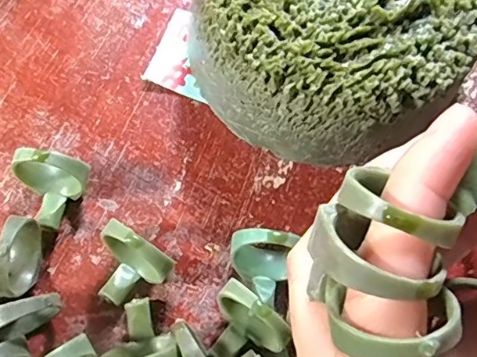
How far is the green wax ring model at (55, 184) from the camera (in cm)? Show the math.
Edge pixels: (50, 150), (50, 229)
Real size: about 2.8 cm
Apparent size = 229 - 150 = 79 px
Focal length: about 500 px
Distance = focal length * real size / apparent size = 500 * 2.8 / 79 = 17.7 cm
